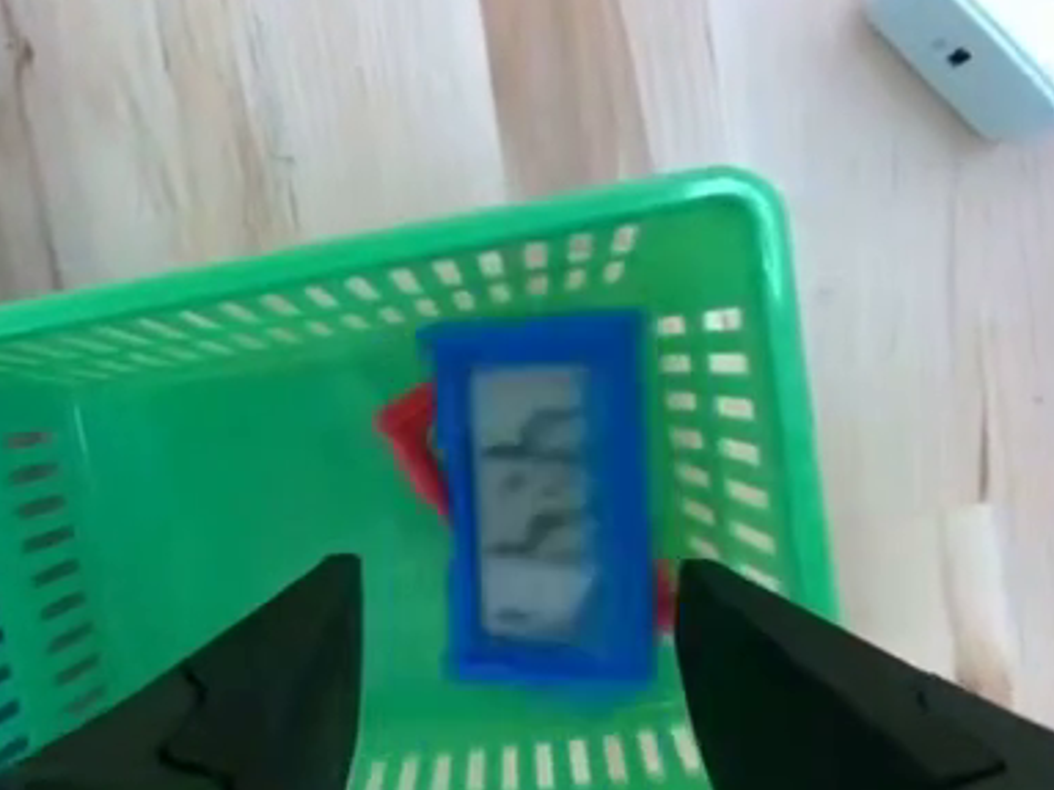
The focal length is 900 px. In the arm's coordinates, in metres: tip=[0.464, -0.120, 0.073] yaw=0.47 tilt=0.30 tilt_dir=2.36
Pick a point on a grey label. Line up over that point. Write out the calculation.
Grey label: at (535, 505)
Spot straight below the gripper: (527, 529)
Offset right in the image ≈ 0.001 m
Offset up in the image ≈ 0.004 m
Image right, in the arm's axes = (cos(yaw), sin(yaw)) = (cos(0.47), sin(0.47)) = (0.892, 0.453)
Image up, in the arm's axes = (-sin(yaw), cos(yaw)) = (-0.453, 0.892)
Move = offset right * image right + offset up * image up = 0.001 * (0.892, 0.453) + 0.004 * (-0.453, 0.892) = (-0.001, 0.004) m
Goal = tip + move = (0.464, -0.120) + (-0.001, 0.004) = (0.463, -0.116) m
Length of the move = sqrt((-0.001)^2 + 0.004^2) = 0.004 m
Lined up already (within 0.02 m)? 0.004 < 0.02, so yes
